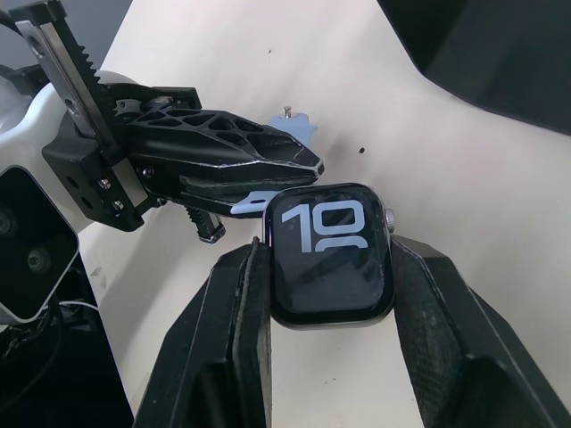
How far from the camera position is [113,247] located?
0.320m

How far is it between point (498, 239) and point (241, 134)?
0.100 meters

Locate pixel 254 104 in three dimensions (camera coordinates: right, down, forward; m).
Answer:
(-0.021, -0.074, 0.248)

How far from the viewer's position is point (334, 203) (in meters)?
0.099

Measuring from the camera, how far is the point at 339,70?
0.205 m

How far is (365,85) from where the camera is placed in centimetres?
18.9

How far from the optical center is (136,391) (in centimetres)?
23.7

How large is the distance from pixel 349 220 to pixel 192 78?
27.8 centimetres

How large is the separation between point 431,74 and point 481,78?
22 millimetres

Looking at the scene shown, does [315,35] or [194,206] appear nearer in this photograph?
[194,206]

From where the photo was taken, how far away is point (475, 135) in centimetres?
14.5

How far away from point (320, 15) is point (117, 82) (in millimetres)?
147

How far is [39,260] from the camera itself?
0.130 m

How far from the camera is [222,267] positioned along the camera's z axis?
0.081 metres

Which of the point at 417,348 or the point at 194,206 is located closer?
the point at 417,348

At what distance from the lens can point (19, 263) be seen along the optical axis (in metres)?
0.124

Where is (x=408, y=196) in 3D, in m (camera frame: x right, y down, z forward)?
(0.054, -0.006, 0.156)

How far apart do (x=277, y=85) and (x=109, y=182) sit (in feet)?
0.470

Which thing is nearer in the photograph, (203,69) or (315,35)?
(315,35)

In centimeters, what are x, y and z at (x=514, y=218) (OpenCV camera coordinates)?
(8.3, 0.3, 12.7)

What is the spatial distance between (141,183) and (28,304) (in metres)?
0.059

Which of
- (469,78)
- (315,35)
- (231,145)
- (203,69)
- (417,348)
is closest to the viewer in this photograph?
(417,348)

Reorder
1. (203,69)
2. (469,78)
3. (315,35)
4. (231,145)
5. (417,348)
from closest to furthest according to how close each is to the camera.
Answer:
(417,348) → (231,145) → (469,78) → (315,35) → (203,69)
